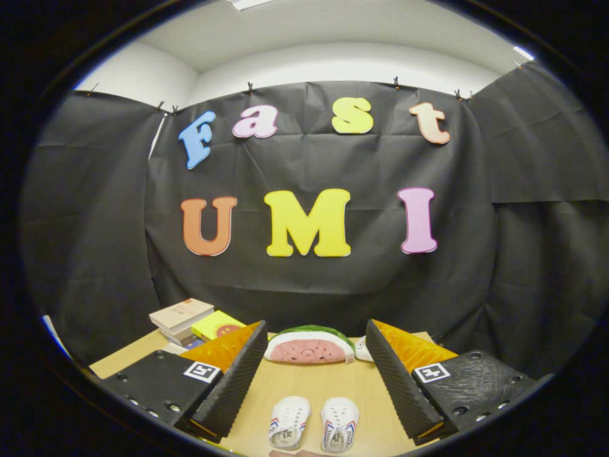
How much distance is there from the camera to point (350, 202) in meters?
0.774

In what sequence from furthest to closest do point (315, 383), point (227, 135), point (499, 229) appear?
point (227, 135) → point (499, 229) → point (315, 383)

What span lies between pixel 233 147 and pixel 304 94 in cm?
46.9

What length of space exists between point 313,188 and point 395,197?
1.077 ft

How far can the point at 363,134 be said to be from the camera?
771 millimetres

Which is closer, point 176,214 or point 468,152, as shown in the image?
point 468,152

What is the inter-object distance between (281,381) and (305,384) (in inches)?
2.75

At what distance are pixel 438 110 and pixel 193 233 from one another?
141.2 centimetres

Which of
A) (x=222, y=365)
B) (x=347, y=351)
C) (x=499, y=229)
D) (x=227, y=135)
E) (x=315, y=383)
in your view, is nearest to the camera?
(x=222, y=365)

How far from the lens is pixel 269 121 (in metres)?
0.849

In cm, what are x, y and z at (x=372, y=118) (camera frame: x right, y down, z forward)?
(29.1, -57.8, 76.2)

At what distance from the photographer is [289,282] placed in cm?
79.5

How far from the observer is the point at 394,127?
744mm

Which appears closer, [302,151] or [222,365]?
[222,365]

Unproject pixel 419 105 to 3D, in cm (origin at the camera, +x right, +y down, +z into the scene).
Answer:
(55.0, -72.1, 71.2)

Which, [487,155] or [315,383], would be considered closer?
[315,383]

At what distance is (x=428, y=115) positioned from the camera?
2.312 feet

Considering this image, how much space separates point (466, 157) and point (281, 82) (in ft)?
3.476

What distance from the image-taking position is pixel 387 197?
2.454 ft

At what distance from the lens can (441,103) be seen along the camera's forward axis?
26.85 inches

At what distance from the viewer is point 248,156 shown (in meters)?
0.860

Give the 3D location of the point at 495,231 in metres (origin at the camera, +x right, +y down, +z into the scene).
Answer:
(0.873, 0.007, 0.627)

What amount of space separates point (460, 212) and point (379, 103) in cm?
69.7
